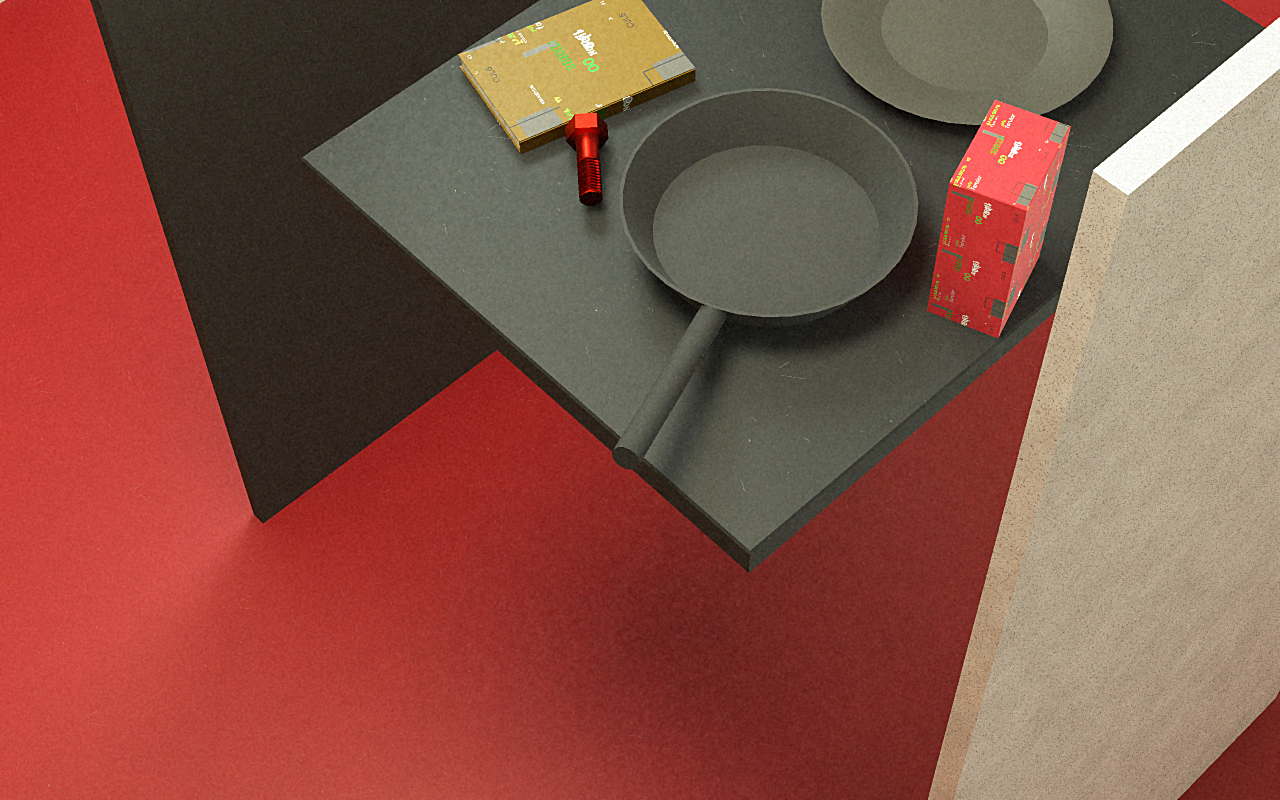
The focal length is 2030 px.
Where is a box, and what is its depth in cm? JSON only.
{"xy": [996, 217], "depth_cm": 149.3}
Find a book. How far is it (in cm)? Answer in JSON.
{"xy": [575, 69], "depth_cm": 175.0}
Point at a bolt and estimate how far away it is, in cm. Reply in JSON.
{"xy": [587, 148], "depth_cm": 168.5}
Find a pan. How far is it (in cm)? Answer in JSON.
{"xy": [759, 221], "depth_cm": 166.7}
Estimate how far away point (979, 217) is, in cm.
150.2
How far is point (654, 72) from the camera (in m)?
1.747
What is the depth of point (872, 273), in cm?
162.3
